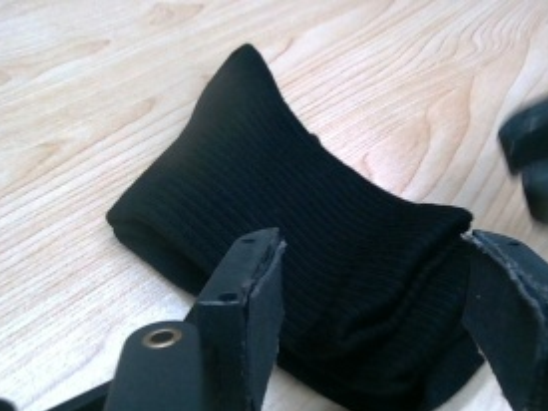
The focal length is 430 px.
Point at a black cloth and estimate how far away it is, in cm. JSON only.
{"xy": [377, 346], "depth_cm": 13.5}
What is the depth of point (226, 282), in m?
0.078
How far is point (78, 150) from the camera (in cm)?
18.5
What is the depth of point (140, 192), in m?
0.155
